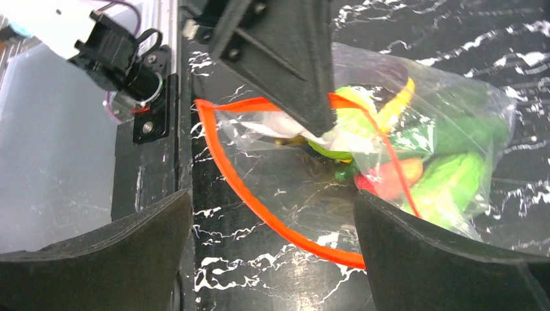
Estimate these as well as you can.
The spot at pixel x=486, y=35 farther than the spot at pixel x=292, y=15 by? I need it in centimetres. A rough figure will do. Don't use digits.
eighteen centimetres
How far does the spot at pixel x=32, y=199 lie from the point of view of this shot? I need it in centimetres. A rough figure will do. Don't use digits.
fifty-three centimetres
Checking: how far is the spot at pixel x=426, y=17 from my camera right now? I need it in centimetres. A rough figure will do. Don't use digits.
thirty-seven centimetres
Next, the distance between the spot at pixel x=475, y=238 and the spot at pixel x=486, y=35. I need it in centimetres. A rough figure will do. Don't use digits.
twenty-four centimetres
